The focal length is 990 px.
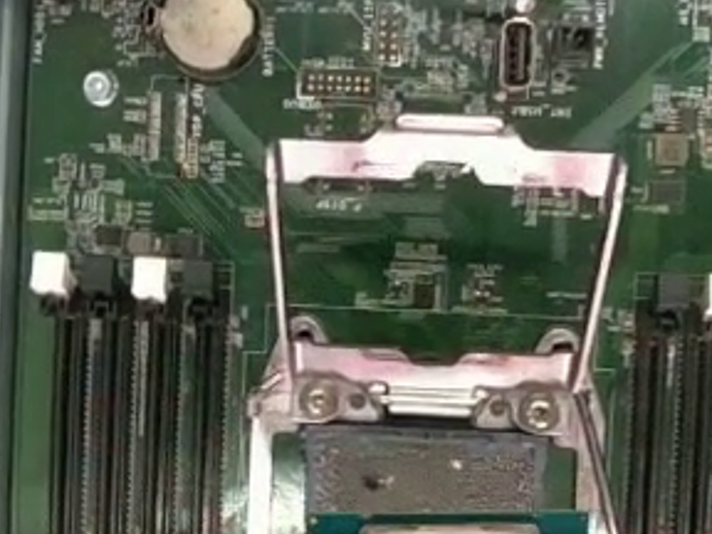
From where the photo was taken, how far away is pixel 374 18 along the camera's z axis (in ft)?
0.691

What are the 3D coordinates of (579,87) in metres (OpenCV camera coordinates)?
(0.048, -0.039, 0.209)

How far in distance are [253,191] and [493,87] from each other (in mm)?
56

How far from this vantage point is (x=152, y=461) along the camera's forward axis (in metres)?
0.214

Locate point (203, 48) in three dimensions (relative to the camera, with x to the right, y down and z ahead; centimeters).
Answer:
(-3.2, -4.6, 20.7)

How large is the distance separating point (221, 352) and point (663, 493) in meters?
0.099

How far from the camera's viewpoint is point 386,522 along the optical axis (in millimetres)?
159

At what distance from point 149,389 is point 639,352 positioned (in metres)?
0.105

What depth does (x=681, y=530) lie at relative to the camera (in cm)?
20.8

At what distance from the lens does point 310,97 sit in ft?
0.695

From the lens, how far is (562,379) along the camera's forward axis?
0.672ft

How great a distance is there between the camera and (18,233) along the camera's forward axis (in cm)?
21.6

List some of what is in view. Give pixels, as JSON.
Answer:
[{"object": "cpu cover", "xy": [448, 156]}]

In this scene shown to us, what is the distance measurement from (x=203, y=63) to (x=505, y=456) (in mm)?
104

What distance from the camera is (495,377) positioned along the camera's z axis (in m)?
0.202
